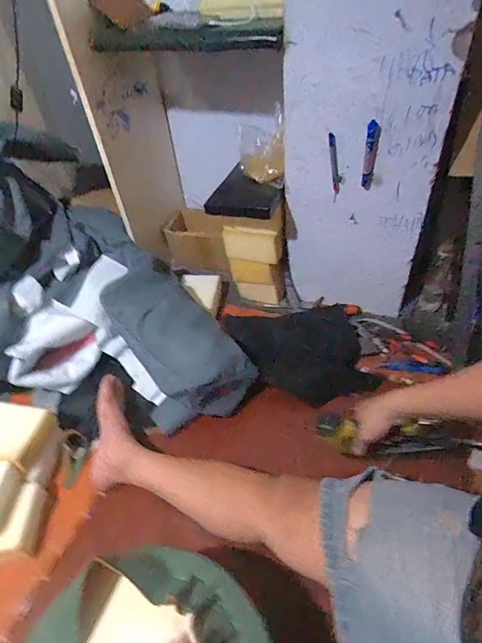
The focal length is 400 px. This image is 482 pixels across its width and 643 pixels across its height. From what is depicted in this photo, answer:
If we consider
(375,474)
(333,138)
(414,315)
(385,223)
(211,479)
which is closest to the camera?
(375,474)

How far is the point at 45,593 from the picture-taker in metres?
0.700

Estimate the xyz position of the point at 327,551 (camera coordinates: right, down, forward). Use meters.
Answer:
(0.120, 0.321, 0.553)

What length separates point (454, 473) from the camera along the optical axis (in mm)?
765

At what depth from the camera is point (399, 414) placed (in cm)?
58.3

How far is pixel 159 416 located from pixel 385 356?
21.63 inches

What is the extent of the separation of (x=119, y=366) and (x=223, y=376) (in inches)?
12.31

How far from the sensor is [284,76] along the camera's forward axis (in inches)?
30.71

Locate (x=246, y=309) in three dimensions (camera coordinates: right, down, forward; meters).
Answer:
(0.017, -0.034, 1.157)

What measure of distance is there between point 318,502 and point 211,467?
22.8cm

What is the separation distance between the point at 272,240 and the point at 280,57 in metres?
0.381

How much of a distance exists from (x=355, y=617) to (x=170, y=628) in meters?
0.233

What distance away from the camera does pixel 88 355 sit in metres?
1.021

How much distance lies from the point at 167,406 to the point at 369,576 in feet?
1.694

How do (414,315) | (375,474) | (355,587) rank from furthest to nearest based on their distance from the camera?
(414,315)
(375,474)
(355,587)

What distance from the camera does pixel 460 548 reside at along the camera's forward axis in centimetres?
48.7

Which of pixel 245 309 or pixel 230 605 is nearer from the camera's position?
pixel 230 605

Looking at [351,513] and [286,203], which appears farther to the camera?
[286,203]

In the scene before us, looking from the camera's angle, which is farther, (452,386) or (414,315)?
(414,315)

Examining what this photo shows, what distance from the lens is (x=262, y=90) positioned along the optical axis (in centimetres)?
85.4

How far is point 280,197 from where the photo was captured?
3.007 ft

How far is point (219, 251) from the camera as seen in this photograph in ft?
3.843

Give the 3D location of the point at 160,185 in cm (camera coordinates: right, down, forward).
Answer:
(-27.0, -45.4, 132.8)
